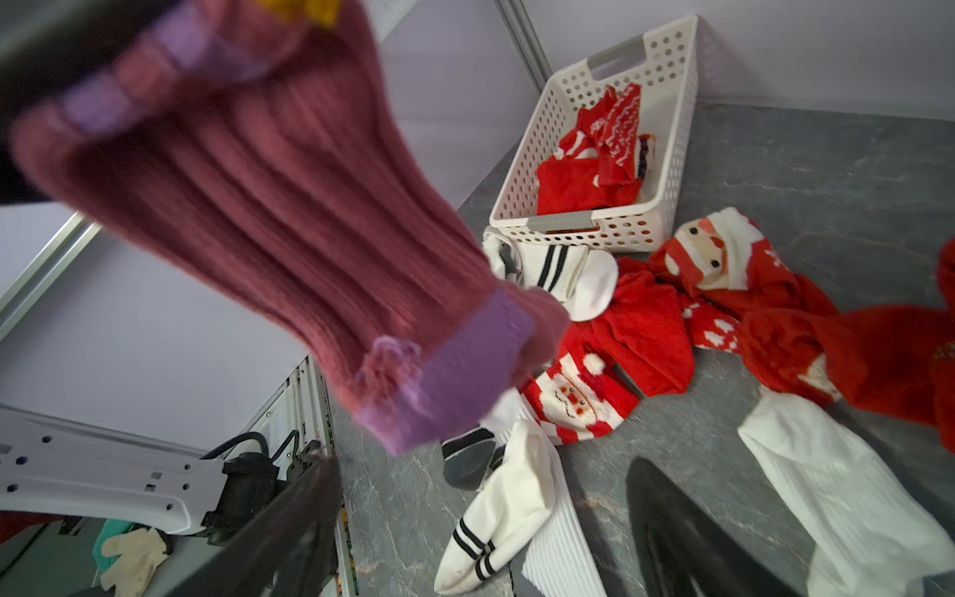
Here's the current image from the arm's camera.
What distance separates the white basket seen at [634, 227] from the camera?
roughly 34.5 cm

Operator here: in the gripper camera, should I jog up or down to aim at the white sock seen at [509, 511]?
down

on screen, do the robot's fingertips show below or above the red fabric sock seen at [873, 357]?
below

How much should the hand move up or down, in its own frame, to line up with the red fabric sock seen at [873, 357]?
4.6 cm down

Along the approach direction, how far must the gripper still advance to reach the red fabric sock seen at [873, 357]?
roughly 11.6 cm

